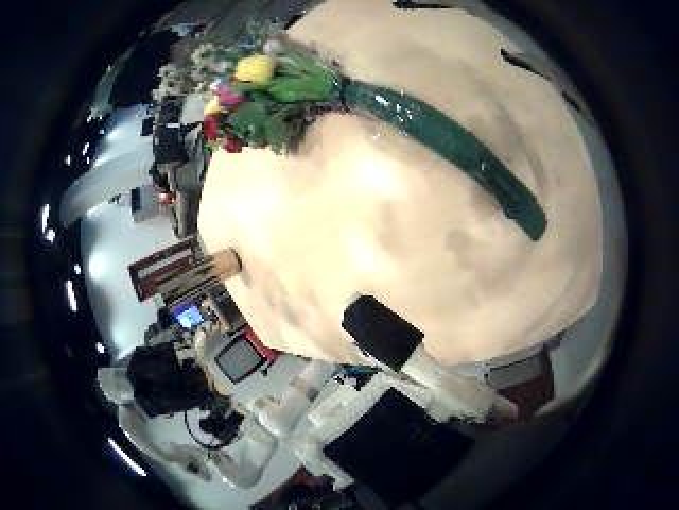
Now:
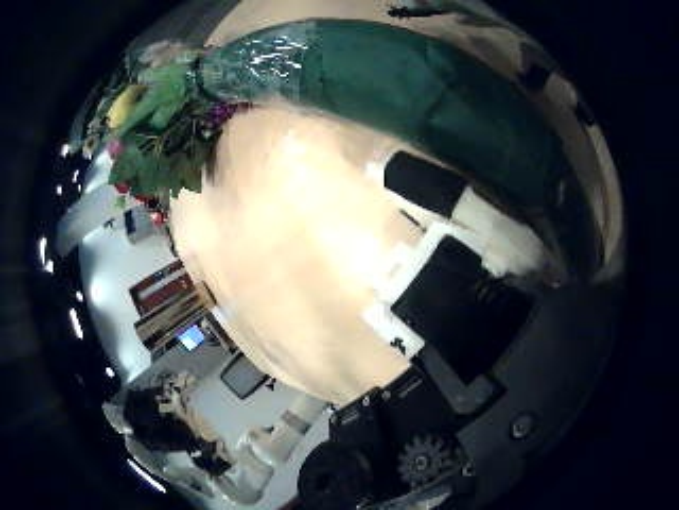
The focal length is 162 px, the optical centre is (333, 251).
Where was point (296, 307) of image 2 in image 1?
[354, 246]
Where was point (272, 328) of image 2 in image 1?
[317, 276]
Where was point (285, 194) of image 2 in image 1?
[369, 167]
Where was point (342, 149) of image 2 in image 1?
[408, 150]
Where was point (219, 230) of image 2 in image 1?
[288, 191]
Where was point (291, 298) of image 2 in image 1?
[352, 239]
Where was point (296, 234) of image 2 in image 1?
[371, 191]
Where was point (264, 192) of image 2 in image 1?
[352, 164]
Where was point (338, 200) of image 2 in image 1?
[403, 173]
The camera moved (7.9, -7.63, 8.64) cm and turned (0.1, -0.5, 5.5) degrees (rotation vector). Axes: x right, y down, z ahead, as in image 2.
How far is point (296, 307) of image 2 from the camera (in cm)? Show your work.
Same point in image 1: (354, 246)
Lens distortion: small
With the camera's turn undone = (354, 246) rotated by (-0.1, 0.5, -5.5) degrees = (355, 244)
Parallax in y = 244 - 307 = -63 px
Pixels from centre = 244 - 251 = -7 px
Depth = (focal length * move down - pixels from centre * move ahead) / parallax = (162 * (-7.63) - (-7) * 8.64) / (-63) = (-1236.06 - (-60.48)) / (-63) = -1175.58 / (-63) = 18.7 cm
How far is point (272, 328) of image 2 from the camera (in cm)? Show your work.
Same point in image 1: (317, 276)
Lens distortion: too large to triangulate
Estimated depth ≈ 25.3 cm
